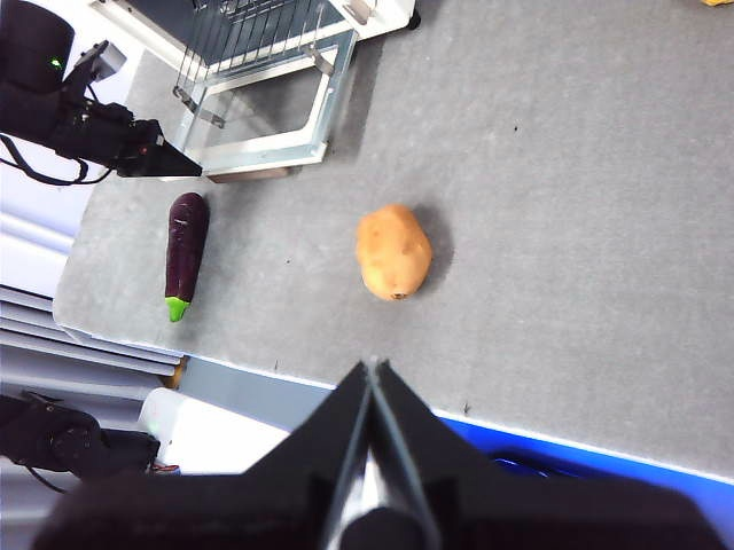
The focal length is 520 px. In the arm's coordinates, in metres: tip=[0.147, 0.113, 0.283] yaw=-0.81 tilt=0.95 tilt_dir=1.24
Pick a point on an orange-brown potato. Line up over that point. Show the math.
Orange-brown potato: at (393, 246)
Spot straight below the gripper: (602, 462)
Offset right in the picture ≈ -0.122 m
Offset up in the picture ≈ 0.169 m
Picture right, in the arm's axes = (cos(yaw), sin(yaw)) = (cos(-0.81), sin(-0.81)) = (0.689, -0.724)
Picture up, in the arm's axes = (-sin(yaw), cos(yaw)) = (0.724, 0.689)
Move = offset right × picture right + offset up × picture up = -0.122 × (0.689, -0.724) + 0.169 × (0.724, 0.689) = (0.038, 0.205) m
Goal = tip + move = (0.147, 0.113) + (0.038, 0.205) = (0.185, 0.318) m
Distance to move = √(0.038² + 0.205²) = 0.208 m
Lined up already (within 0.02 m)? 0.208 ≥ 0.02, so no
